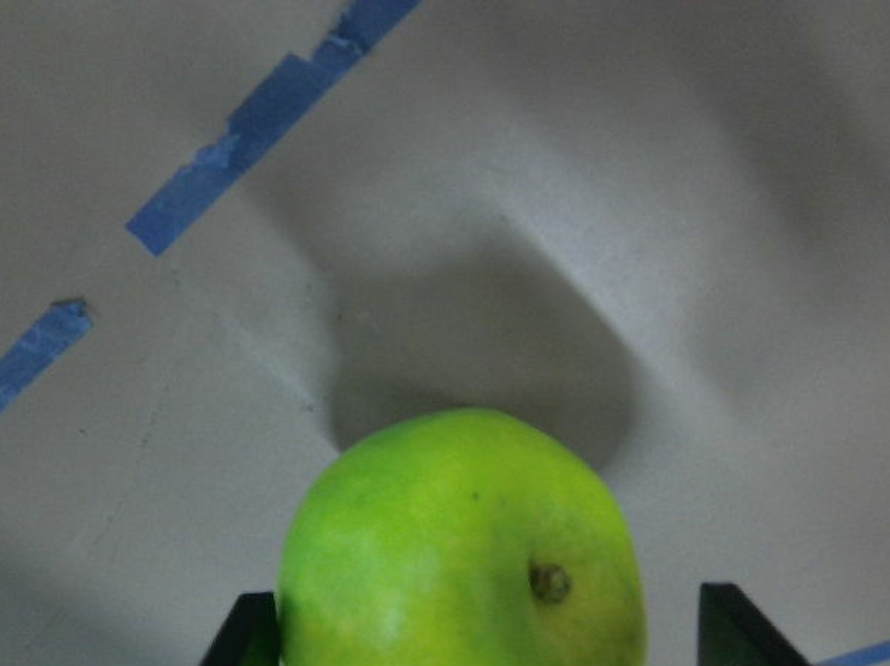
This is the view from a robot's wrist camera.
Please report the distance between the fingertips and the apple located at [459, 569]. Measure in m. 0.03 meters
